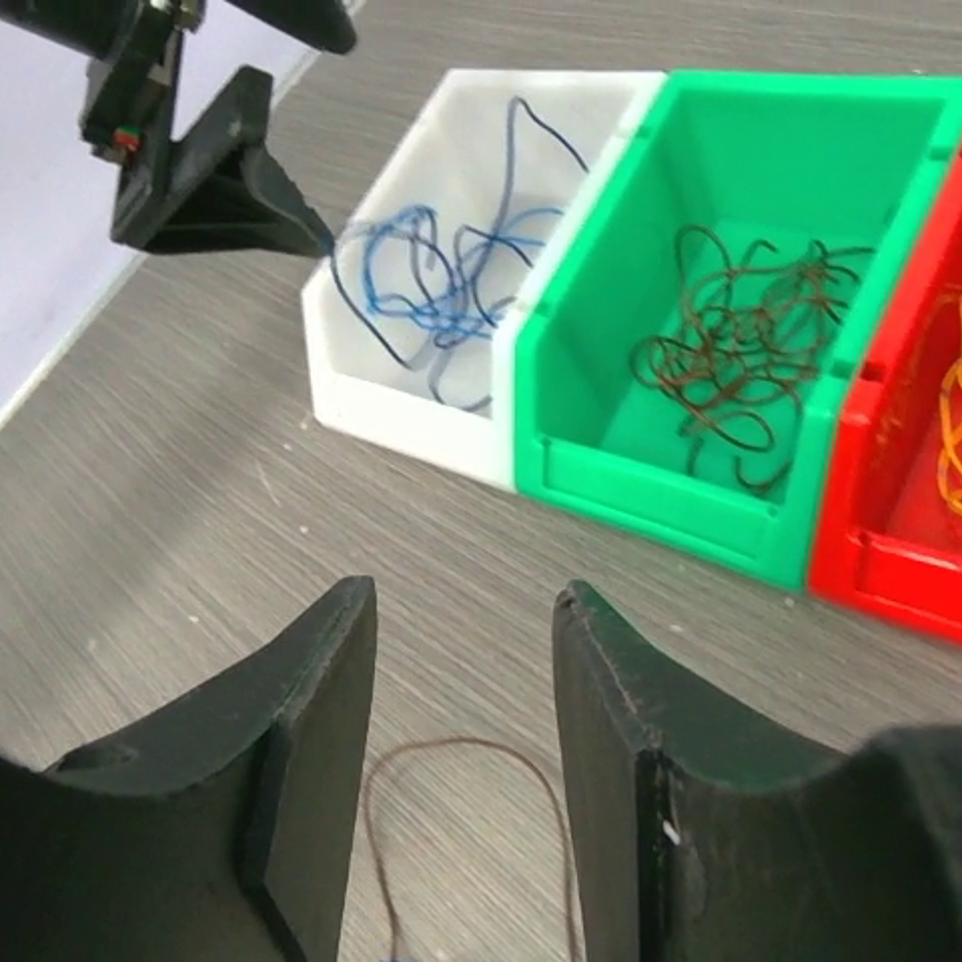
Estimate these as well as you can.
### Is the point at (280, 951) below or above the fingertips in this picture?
below

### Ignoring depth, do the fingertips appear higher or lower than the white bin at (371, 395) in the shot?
lower

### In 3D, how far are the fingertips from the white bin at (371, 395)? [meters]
0.258

